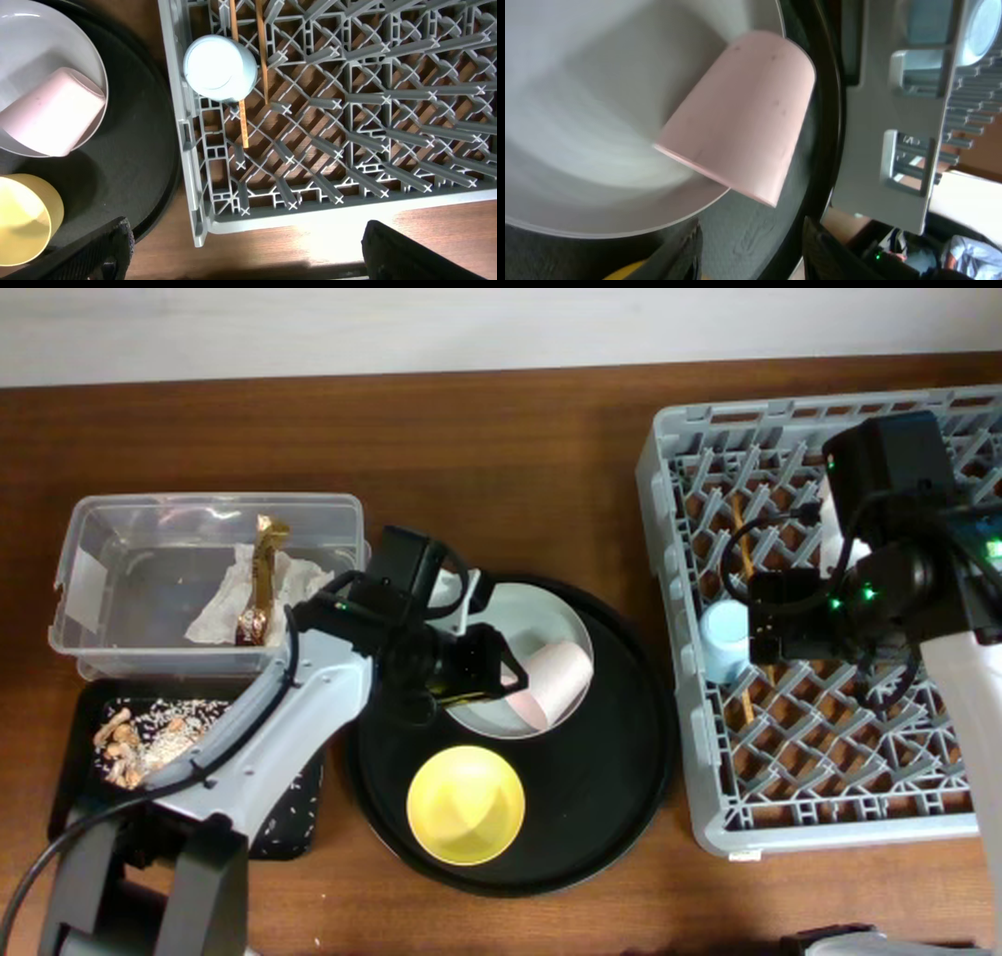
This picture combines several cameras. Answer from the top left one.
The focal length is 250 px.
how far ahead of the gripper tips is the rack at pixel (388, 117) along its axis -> 25.8 centimetres ahead.
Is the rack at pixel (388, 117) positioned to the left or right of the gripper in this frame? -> The rack at pixel (388, 117)? right.
